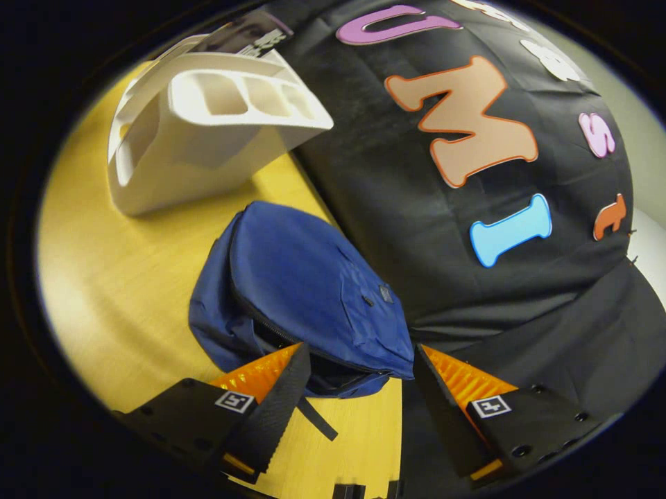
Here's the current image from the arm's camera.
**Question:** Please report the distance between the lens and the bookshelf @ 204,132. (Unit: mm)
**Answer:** 116 millimeters

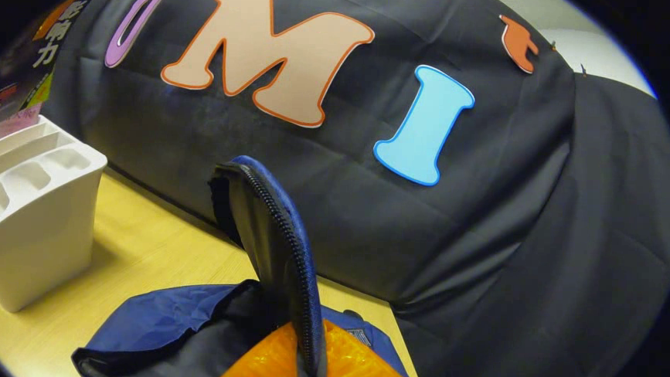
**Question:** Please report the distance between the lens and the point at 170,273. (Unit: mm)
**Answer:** 327 millimeters

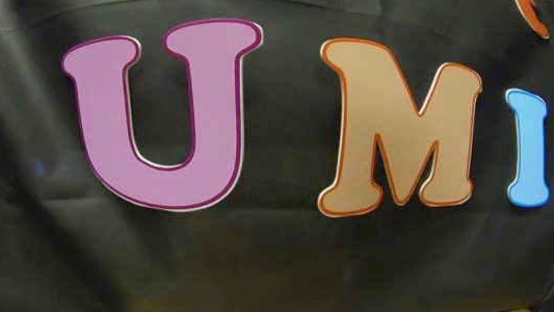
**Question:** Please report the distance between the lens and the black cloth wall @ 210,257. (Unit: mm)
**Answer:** 534 millimeters

